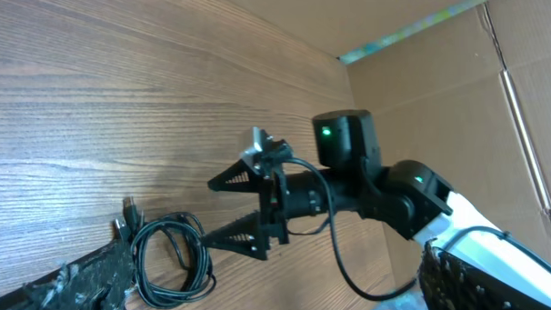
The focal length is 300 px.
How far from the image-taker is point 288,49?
2.703ft

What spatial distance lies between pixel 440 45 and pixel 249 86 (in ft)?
2.156

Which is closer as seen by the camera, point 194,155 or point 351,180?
point 351,180

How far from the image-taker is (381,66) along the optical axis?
103.4cm

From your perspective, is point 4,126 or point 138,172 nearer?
point 4,126

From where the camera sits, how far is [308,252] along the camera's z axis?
2.211 feet

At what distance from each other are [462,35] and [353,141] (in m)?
0.792

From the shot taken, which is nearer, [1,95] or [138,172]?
[1,95]

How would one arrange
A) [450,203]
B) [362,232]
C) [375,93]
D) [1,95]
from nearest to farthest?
[450,203] → [1,95] → [362,232] → [375,93]

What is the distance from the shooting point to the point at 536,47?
756mm

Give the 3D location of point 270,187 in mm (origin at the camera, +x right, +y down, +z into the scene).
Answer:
(-6, 39, 356)

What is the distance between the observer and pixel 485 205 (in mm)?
818

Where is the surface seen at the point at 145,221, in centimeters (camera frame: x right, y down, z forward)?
(-18.1, 9.3, 41.5)

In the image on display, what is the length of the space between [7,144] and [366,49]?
3.334 ft

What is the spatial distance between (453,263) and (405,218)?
24.8cm

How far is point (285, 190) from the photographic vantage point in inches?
13.85

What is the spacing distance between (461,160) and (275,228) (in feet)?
2.462

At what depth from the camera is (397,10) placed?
0.836m

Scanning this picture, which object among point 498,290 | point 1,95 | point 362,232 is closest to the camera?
point 498,290

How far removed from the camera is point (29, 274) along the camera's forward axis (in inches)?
12.41

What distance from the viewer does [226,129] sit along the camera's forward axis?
57.6cm

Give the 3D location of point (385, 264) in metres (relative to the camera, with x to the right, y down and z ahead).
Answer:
(0.359, 0.355, 0.953)

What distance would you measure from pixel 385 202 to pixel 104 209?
0.346 meters
